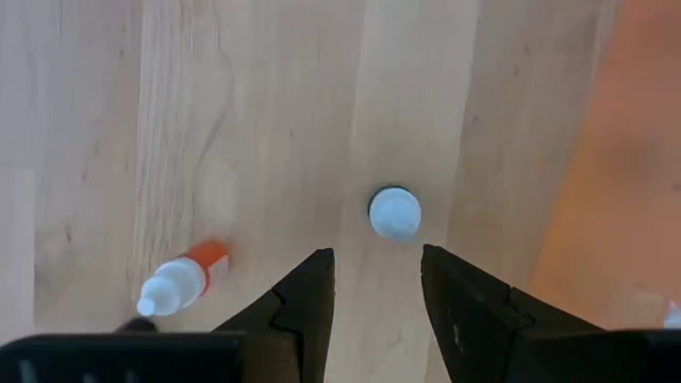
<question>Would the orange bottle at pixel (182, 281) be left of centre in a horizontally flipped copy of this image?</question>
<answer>no</answer>
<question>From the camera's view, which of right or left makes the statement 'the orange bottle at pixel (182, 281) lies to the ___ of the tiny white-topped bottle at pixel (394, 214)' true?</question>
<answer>left</answer>
